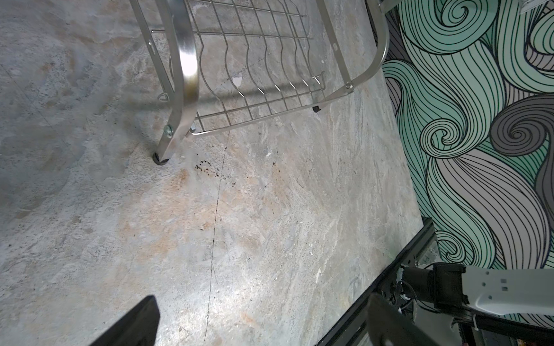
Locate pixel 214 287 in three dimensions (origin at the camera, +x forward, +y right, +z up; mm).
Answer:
(246, -74, -126)

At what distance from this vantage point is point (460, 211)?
67.9 centimetres

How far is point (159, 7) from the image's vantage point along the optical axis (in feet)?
0.375

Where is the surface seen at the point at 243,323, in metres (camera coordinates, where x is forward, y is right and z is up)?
(0.261, -0.042, -0.175)

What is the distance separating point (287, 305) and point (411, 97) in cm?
70.4

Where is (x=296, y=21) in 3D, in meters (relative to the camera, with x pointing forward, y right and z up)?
(0.448, 0.037, 0.284)

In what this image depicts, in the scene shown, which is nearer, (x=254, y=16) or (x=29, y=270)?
(x=29, y=270)

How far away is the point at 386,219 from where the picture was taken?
541 mm

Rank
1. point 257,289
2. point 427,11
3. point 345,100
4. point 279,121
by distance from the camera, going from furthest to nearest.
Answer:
point 427,11 > point 345,100 > point 279,121 > point 257,289

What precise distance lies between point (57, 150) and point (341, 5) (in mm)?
675

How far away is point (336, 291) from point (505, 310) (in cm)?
22.7

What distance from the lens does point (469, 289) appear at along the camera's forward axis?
1.186ft

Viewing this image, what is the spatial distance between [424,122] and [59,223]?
0.855 m

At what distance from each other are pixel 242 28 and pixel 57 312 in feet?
1.279

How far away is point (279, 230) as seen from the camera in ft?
1.064

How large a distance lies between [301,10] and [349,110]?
0.734 ft

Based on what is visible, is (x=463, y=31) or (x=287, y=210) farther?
(x=463, y=31)

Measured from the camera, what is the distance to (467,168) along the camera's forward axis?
2.151ft

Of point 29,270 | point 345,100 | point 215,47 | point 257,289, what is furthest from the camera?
point 345,100

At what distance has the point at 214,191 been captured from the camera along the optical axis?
0.882 feet

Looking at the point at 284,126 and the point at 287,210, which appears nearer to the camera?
the point at 287,210

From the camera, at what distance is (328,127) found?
45.5 centimetres

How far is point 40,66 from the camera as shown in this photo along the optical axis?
0.603 ft
